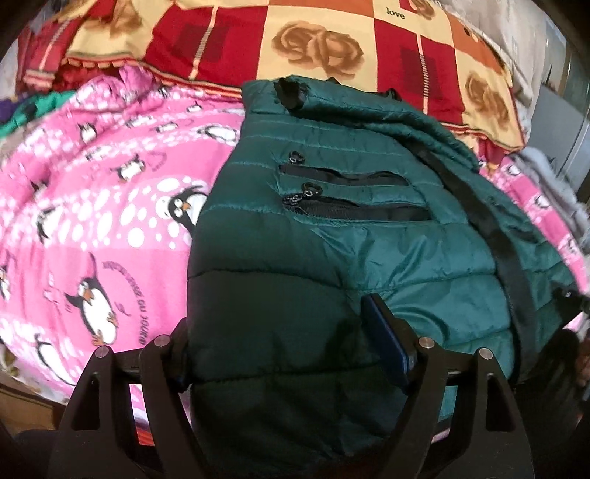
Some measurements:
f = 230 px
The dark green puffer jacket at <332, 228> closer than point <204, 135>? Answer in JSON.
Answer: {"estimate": true}
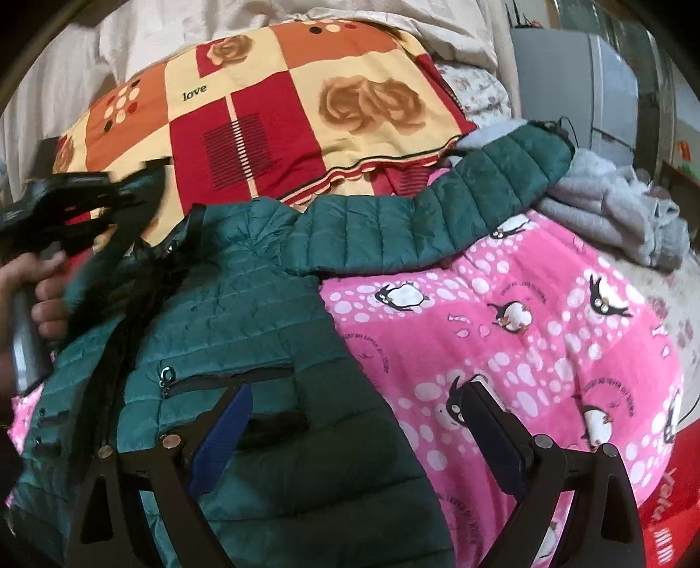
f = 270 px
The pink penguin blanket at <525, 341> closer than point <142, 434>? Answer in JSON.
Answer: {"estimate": false}
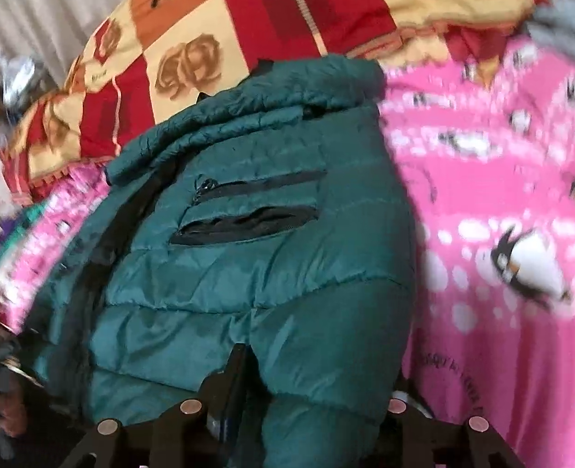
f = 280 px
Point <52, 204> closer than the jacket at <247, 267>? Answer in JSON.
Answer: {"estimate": false}
